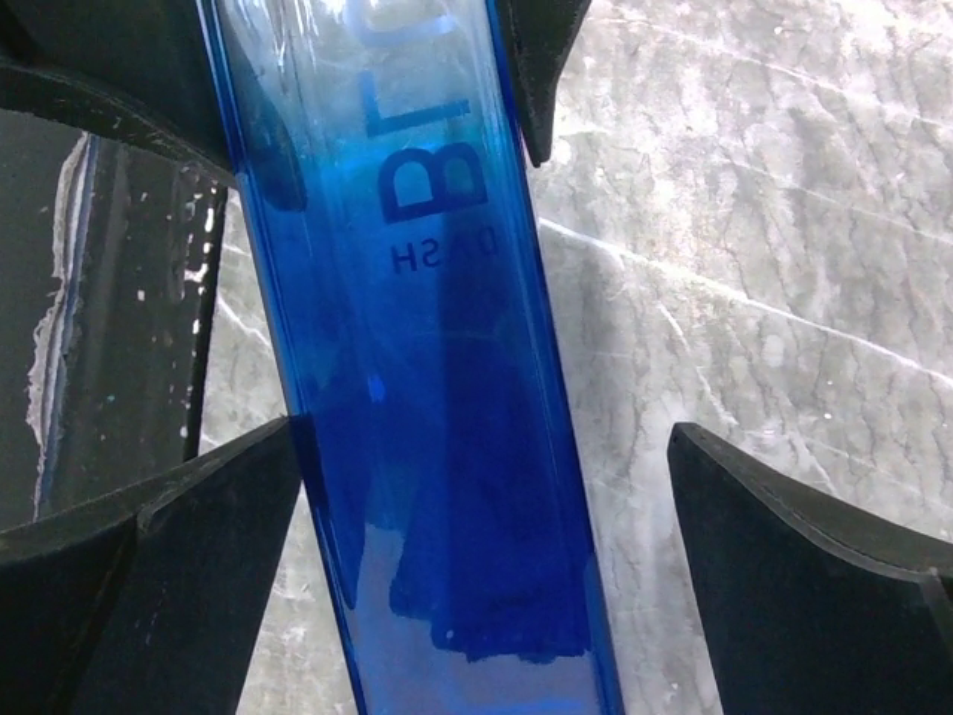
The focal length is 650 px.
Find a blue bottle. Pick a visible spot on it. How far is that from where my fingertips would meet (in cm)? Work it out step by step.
Where the fingertips would meet: pixel (481, 436), depth ≈ 14.9 cm
Blue bottle: pixel (374, 142), depth ≈ 12.3 cm
Ahead = object depth − fingertip depth = 12.3 − 14.9 = -2.6 cm
Right of the fingertips ≈ -1.9 cm
Down from the fingertips ≈ -5.9 cm
Total distance = √(ahead² + right² + down²) = √((-2.6)² + (-1.9)² + (-5.9)²) = 6.7 cm
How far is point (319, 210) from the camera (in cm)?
12.5
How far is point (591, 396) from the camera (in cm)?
21.6
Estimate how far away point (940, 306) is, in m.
0.20
